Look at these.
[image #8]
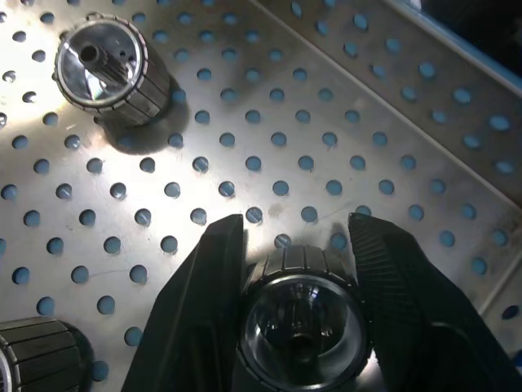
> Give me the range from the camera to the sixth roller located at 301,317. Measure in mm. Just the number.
81
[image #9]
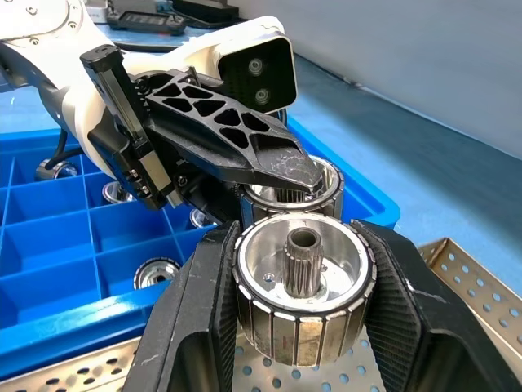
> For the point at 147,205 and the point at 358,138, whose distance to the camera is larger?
point at 358,138
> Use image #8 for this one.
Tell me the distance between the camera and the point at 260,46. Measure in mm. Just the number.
139
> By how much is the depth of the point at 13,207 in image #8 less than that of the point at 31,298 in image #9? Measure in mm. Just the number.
90
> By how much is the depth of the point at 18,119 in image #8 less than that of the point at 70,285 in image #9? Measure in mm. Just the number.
90
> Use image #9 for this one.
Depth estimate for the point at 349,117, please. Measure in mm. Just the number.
574
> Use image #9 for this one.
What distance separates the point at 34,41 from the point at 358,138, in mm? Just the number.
437
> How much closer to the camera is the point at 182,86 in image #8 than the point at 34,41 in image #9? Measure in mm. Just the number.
30
